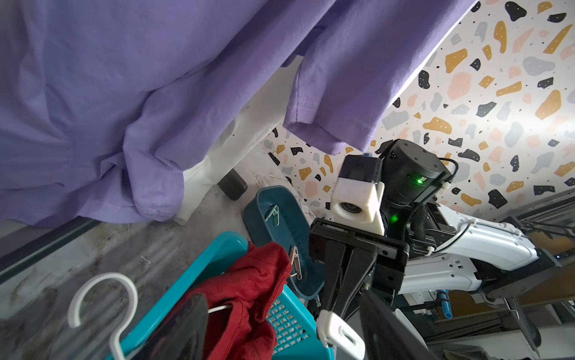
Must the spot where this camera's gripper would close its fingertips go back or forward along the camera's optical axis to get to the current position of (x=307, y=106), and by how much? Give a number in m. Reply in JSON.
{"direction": "forward", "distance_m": 0.107}

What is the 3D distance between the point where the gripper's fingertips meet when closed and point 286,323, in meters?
0.274

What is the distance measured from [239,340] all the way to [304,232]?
1.060ft

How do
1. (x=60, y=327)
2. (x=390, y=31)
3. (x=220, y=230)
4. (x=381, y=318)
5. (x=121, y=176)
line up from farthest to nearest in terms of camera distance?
(x=220, y=230) > (x=121, y=176) > (x=60, y=327) > (x=390, y=31) > (x=381, y=318)

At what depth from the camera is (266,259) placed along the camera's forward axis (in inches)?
11.39

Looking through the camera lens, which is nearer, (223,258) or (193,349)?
(193,349)

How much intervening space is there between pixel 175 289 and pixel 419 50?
11.50 inches

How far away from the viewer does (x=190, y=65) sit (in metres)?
0.217

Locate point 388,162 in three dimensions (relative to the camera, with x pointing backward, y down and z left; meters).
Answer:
(-0.247, -0.029, -0.128)

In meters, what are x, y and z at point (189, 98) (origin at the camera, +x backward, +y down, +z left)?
(-0.249, -0.103, 0.117)

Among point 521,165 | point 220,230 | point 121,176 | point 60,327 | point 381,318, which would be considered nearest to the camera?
point 381,318

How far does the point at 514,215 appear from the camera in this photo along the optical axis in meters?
0.616

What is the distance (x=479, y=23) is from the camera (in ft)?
1.602

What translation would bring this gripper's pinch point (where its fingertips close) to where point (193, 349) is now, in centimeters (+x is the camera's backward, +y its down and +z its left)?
(1.8, 0.8, 3.5)

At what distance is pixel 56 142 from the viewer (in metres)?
0.219

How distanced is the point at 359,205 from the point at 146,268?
292mm

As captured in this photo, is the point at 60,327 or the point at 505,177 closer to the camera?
the point at 60,327

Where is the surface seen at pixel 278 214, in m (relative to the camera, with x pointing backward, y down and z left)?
(-0.546, 0.067, 0.016)

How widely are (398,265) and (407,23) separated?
0.203m

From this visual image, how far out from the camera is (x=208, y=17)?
18.2 centimetres

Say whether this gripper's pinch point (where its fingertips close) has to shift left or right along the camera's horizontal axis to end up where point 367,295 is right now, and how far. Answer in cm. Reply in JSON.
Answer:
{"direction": "right", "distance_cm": 3.6}

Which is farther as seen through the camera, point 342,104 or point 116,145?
point 116,145

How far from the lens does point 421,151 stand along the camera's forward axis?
0.824ft

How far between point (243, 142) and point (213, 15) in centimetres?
17.9

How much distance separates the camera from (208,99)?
0.225m

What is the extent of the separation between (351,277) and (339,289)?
0.015 meters

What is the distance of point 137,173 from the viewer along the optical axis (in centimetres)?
25.9
